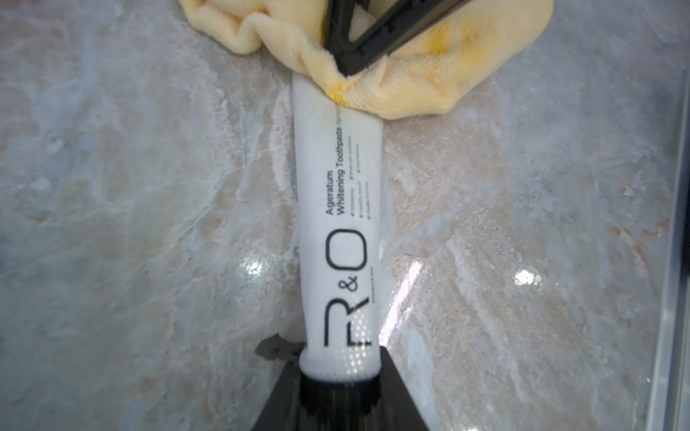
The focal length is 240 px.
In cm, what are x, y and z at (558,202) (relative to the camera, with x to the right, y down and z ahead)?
(12.9, -0.8, 14.4)

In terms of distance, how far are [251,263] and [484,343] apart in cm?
11.5

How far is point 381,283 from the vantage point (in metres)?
0.11

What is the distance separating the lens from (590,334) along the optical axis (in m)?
0.13

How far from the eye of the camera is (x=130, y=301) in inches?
3.62

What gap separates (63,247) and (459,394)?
0.17m

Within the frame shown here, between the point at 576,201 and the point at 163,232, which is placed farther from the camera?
the point at 576,201

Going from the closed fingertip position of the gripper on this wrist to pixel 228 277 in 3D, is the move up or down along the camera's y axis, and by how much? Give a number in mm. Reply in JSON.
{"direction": "up", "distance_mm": 27}

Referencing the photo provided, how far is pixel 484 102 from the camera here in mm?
149

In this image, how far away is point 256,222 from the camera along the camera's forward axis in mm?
107

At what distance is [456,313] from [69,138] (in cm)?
18.4

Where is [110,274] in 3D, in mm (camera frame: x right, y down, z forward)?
(-88, 21, 93)

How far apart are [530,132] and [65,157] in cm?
23.8

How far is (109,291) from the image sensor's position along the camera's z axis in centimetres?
9.1

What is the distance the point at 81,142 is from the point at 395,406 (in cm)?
14.9

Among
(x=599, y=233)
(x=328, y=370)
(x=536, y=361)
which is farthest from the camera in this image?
(x=599, y=233)

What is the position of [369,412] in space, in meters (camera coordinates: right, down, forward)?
(0.008, 0.053, 0.069)

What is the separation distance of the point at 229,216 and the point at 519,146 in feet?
0.55

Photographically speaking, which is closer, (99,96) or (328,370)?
(328,370)

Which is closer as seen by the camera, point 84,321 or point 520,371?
point 84,321

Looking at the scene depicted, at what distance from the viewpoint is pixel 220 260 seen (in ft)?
0.33

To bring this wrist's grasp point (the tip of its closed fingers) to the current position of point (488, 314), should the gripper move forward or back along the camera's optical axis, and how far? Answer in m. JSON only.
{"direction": "forward", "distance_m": 0.024}

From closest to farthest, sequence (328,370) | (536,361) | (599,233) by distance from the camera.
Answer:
(328,370) < (536,361) < (599,233)

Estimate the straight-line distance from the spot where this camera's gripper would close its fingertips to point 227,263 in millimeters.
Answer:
58

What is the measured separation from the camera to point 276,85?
123 mm

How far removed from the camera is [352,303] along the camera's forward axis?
0.08m

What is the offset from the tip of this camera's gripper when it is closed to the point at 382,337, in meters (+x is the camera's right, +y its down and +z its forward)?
(0.018, 0.000, 0.012)
